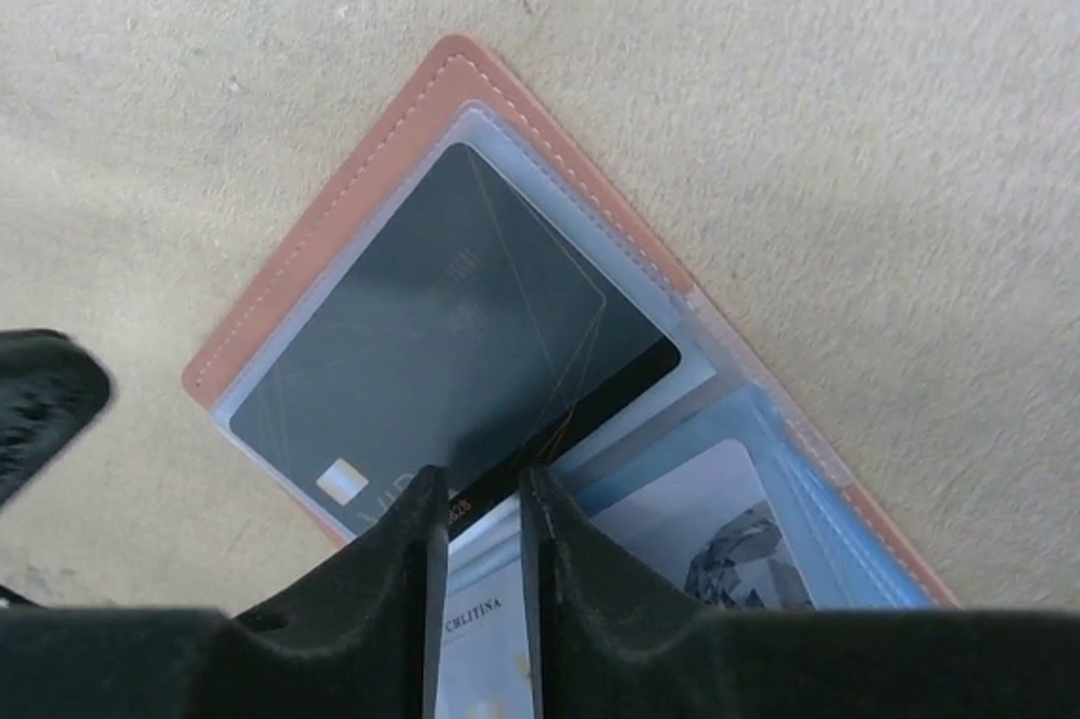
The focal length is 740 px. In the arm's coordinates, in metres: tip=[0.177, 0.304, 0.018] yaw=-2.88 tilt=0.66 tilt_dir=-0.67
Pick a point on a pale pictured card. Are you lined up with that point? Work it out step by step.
Pale pictured card: at (704, 526)
Going straight down, the gripper lands at: (488, 478)
Gap right in the image ≈ 0.045 m
Gap up in the image ≈ 0.005 m (measured in the arm's xy plane; from this camera angle, the point appears below the landing spot)
Image right, in the arm's axes = (cos(yaw), sin(yaw)) = (cos(-2.88), sin(-2.88)) = (-0.966, -0.259)
Image up, in the arm's axes = (-sin(yaw), cos(yaw)) = (0.259, -0.966)
Move = gap right × image right + gap up × image up = 0.045 × (-0.966, -0.259) + 0.005 × (0.259, -0.966) = (-0.042, -0.016) m
New position = tip + move = (0.177, 0.304) + (-0.042, -0.016) = (0.135, 0.288) m
Length of the move = √((-0.042)² + (-0.016)²) = 0.045 m
Lined up (within 0.02 m)? 0.045 ≥ 0.02, so no
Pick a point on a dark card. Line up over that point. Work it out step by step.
Dark card: at (441, 337)
Going straight down, the gripper lands at: (488, 478)
Gap right in the image ≈ -0.010 m
Gap up in the image ≈ 0.030 m
Image right, in the arm's axes = (cos(yaw), sin(yaw)) = (cos(-2.88), sin(-2.88)) = (-0.966, -0.259)
Image up, in the arm's axes = (-sin(yaw), cos(yaw)) = (0.259, -0.966)
Move = gap right × image right + gap up × image up = -0.010 × (-0.966, -0.259) + 0.030 × (0.259, -0.966) = (0.017, -0.026) m
New position = tip + move = (0.177, 0.304) + (0.017, -0.026) = (0.194, 0.278) m
Length of the move = √(0.017² + (-0.026)²) = 0.031 m
Lined up before moving (within 0.02 m)? 0.031 ≥ 0.02, so no
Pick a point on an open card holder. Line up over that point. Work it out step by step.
Open card holder: at (333, 234)
Going straight down, the gripper lands at: (488, 478)
Gap right in the image ≈ -0.034 m
Gap up in the image ≈ 0.047 m
Image right, in the arm's axes = (cos(yaw), sin(yaw)) = (cos(-2.88), sin(-2.88)) = (-0.966, -0.259)
Image up, in the arm's axes = (-sin(yaw), cos(yaw)) = (0.259, -0.966)
Move = gap right × image right + gap up × image up = -0.034 × (-0.966, -0.259) + 0.047 × (0.259, -0.966) = (0.045, -0.037) m
New position = tip + move = (0.177, 0.304) + (0.045, -0.037) = (0.222, 0.267) m
Length of the move = √(0.045² + (-0.037)²) = 0.058 m
Lined up before moving (within 0.02 m)? 0.058 ≥ 0.02, so no
